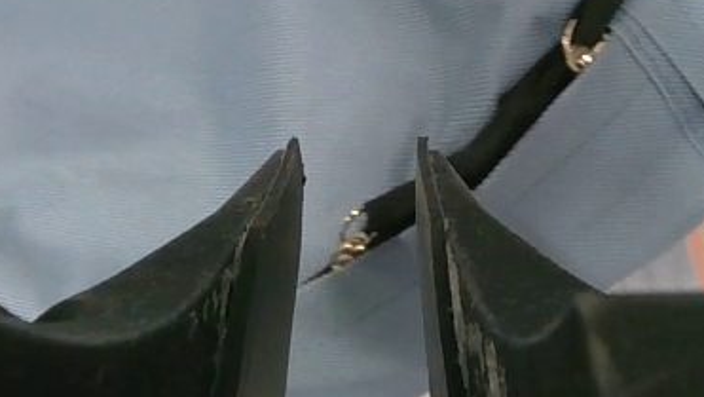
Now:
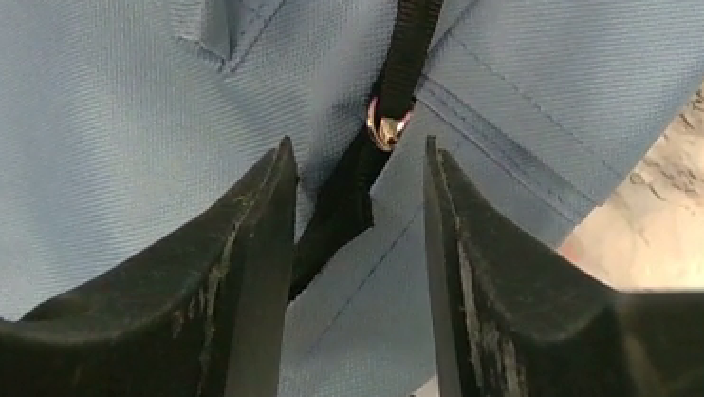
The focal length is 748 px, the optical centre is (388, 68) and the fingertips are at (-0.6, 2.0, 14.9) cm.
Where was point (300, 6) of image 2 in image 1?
out of view
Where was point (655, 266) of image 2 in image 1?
out of view
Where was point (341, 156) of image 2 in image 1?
[529, 69]
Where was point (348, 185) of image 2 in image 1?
[529, 98]
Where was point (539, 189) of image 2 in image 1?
out of view
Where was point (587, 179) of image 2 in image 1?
out of view
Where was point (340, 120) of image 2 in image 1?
[535, 34]
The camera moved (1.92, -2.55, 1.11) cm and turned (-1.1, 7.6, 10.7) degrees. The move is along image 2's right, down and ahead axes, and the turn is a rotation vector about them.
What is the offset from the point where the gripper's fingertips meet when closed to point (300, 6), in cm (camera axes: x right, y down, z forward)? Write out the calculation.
In image 1: out of view, so can't triangulate
Estimated depth: about 16.0 cm
Right of the camera = (x - centre x) * depth / focal length = (300 - 388) * 16.0 / 748 = -1.9 cm
Down from the camera = (y - centre y) * depth / focal length = (6 - 68) * 16.0 / 748 = -1.3 cm
Offset = (right, down, depth) - fingertips = (-1.9, -1.3, 16.0) - (-0.6, 2.0, 14.9) = (-1.3, -3.3, 1.1) cm
Between the fingers? no
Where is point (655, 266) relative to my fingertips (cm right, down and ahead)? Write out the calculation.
In image 1: out of view, so can't triangulate
Estimated depth: about 25.3 cm
Right of the camera = (x - centre x) * depth / focal length = (655 - 388) * 25.3 / 748 = 9.0 cm
Down from the camera = (y - centre y) * depth / focal length = (266 - 68) * 25.3 / 748 = 6.7 cm
Offset = (right, down, depth) - fingertips = (9.0, 6.7, 25.3) - (-0.6, 2.0, 14.9) = (9.6, 4.7, 10.4) cm
Between the fingers? no
